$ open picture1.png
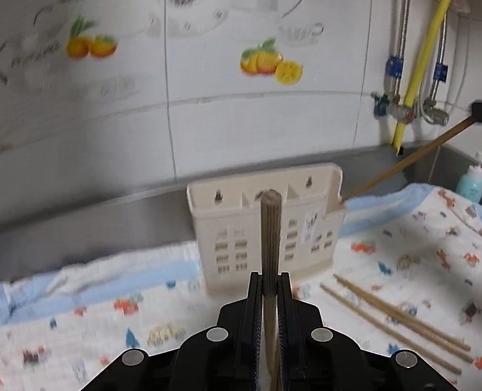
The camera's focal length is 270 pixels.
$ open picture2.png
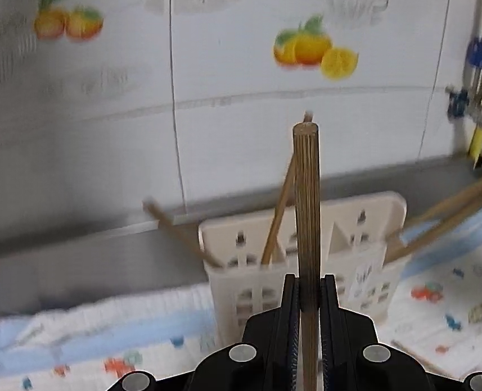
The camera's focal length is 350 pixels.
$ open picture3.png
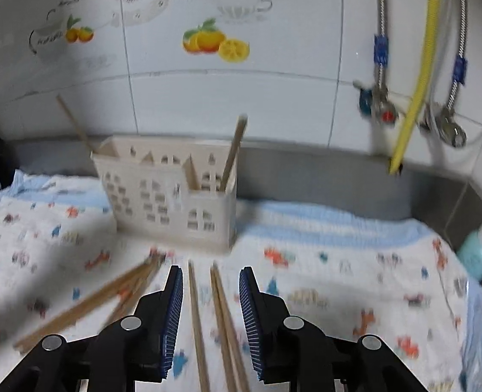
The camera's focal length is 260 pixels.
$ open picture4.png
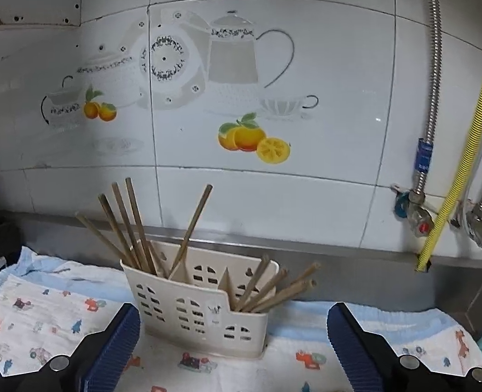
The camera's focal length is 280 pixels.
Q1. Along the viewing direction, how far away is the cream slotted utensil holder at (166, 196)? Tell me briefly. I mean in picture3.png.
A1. 316 mm, roughly.

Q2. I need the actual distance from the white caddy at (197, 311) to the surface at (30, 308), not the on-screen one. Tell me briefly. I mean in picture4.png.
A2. The distance is about 366 mm.

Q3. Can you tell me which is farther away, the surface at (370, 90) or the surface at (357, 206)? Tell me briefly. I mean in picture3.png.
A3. The farther one is the surface at (357, 206).

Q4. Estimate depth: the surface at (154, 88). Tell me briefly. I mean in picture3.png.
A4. Somewhere near 392 mm.

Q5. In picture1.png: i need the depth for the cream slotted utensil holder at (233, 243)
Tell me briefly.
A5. 300 mm from the camera.

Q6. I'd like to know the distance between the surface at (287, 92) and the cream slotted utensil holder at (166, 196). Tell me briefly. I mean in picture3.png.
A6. About 234 mm.

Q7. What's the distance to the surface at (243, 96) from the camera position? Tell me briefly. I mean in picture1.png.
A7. Approximately 371 mm.

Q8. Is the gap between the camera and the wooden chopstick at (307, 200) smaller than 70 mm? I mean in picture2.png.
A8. no

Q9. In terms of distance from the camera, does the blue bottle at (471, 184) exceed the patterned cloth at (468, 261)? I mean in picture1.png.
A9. yes

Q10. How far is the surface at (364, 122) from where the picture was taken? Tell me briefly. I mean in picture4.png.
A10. Close to 344 mm.

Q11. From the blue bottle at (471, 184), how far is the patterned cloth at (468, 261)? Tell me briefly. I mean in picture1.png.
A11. Straight line: 196 mm.

